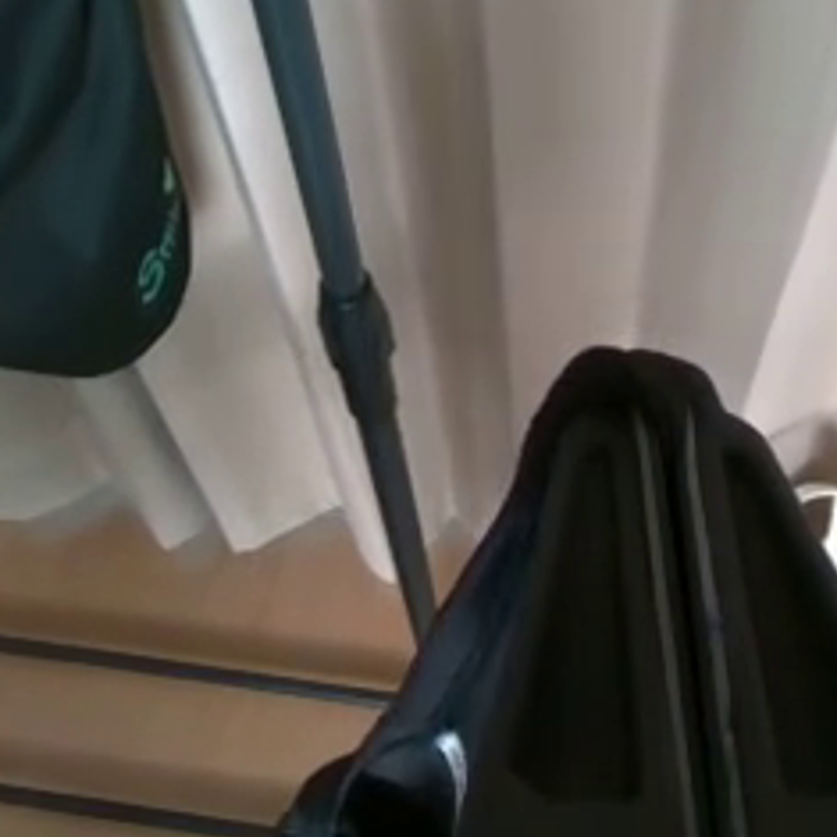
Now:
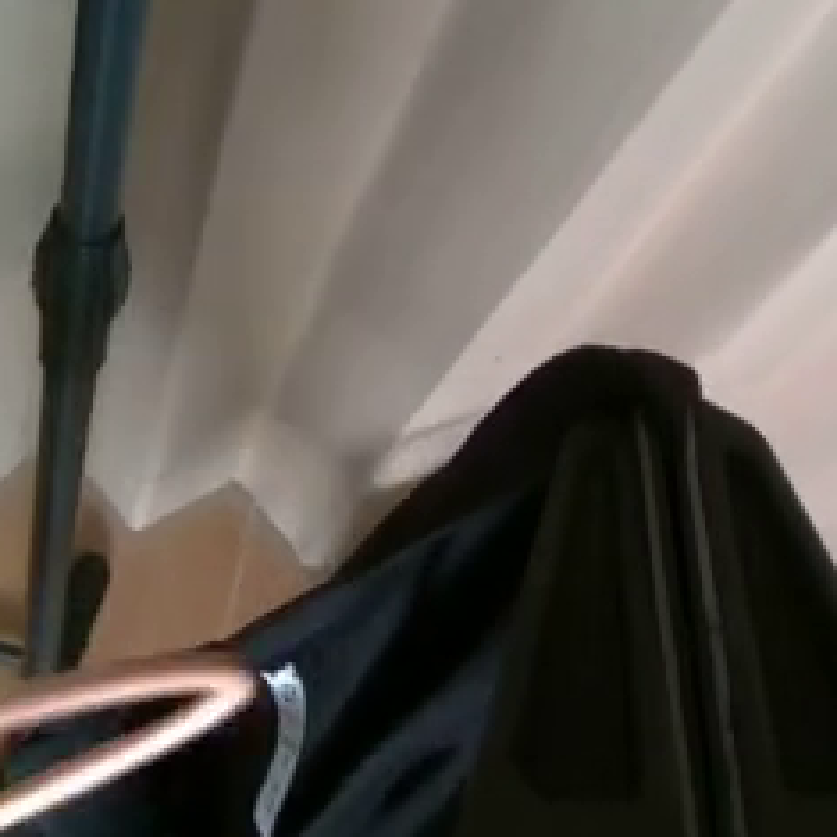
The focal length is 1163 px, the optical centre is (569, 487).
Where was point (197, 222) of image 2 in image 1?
[499, 298]
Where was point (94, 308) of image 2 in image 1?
[368, 353]
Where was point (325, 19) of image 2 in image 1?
[554, 98]
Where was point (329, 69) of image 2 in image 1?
[572, 139]
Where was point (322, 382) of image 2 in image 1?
hidden
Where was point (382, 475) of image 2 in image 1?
hidden
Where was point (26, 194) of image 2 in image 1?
hidden
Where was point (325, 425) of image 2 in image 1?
hidden
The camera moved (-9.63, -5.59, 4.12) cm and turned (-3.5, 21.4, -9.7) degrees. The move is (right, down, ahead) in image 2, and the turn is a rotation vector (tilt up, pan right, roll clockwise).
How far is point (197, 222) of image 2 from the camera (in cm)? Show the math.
Match in image 1: (499, 298)
Lens distortion: small
Corrected for the turn = (499, 298) rotated by (3.5, -21.4, 9.7) degrees = (74, 152)
Shift in x = 74 − 197 = -123 px
Pixels from centre = 74 − 569 = -495 px
Depth = (focal length × move right − pixels from centre × move ahead) ÷ shift = (1163 × (-9.63) − (-495) × 4.12) ÷ (-123) = (-11199.69 − (-2039.4)) ÷ (-123) = -9160.29 ÷ (-123) = 74.5 cm
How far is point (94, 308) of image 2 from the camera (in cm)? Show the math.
Match in image 1: (368, 353)
Lens distortion: small
Corrected for the turn = (368, 353) rotated by (3.5, -21.4, 9.7) degrees = (-100, 176)
Shift in x = -100 − 94 = -194 px
Pixels from centre = -100 − 569 = -669 px
Depth = (focal length × move right − pixels from centre × move ahead) ÷ shift = (1163 × (-9.63) − (-669) × 4.12) ÷ (-194) = (-11199.69 − (-2756.28)) ÷ (-194) = -8443.41 ÷ (-194) = 43.5 cm
